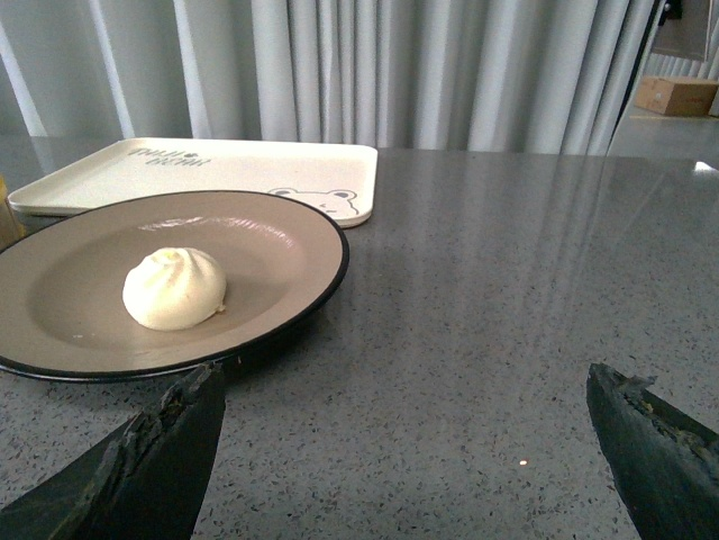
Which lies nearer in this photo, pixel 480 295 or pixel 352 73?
pixel 480 295

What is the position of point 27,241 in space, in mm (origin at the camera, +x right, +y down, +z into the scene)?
(-225, -23, 299)

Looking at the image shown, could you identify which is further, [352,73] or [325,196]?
[352,73]

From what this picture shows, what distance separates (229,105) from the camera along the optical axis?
0.71 m

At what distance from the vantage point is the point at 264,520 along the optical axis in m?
0.19

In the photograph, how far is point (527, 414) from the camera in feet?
0.79

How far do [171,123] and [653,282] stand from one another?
0.72 metres

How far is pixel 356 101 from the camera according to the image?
2.257ft

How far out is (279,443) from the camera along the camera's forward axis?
22.1 cm

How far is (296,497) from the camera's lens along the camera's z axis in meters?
0.20

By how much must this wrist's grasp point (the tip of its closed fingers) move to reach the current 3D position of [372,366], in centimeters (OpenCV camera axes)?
(0.0, 3.3, 17.1)

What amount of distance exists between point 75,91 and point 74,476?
0.88 metres

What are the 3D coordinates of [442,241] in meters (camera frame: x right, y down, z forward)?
(0.078, -0.032, 0.426)

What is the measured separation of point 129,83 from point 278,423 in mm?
663

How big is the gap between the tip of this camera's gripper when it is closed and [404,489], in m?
0.12

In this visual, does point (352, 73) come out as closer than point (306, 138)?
Yes

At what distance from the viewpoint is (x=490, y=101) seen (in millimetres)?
685

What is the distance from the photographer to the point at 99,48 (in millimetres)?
686

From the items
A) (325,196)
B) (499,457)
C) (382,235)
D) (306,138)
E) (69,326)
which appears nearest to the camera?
(499,457)

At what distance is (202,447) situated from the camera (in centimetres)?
8.8

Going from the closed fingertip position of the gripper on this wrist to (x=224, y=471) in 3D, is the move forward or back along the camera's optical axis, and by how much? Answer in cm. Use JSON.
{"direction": "forward", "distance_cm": 10.6}

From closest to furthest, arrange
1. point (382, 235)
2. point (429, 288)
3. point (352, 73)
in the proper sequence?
point (429, 288) < point (382, 235) < point (352, 73)

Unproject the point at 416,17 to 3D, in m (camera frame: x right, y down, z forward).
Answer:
(0.081, -0.373, 0.642)

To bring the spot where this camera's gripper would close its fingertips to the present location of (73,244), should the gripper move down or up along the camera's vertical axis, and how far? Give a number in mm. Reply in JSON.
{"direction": "up", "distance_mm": 44}

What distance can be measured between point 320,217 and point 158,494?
0.28 metres

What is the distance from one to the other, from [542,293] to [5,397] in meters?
0.36

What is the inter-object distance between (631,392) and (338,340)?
0.22 metres
